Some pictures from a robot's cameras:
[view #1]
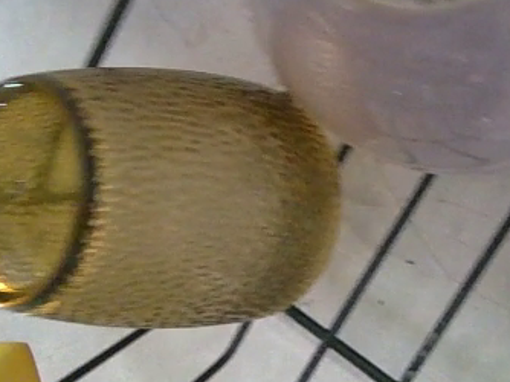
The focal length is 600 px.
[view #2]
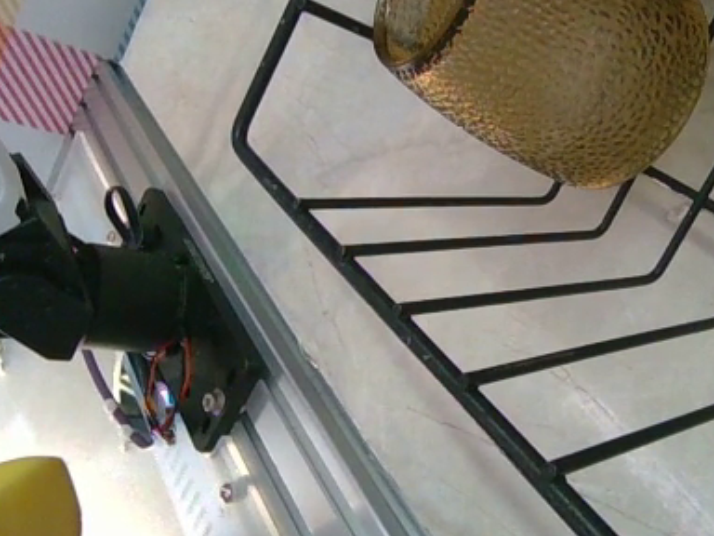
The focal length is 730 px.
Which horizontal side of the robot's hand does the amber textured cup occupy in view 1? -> Left
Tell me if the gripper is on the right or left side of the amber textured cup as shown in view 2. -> Left
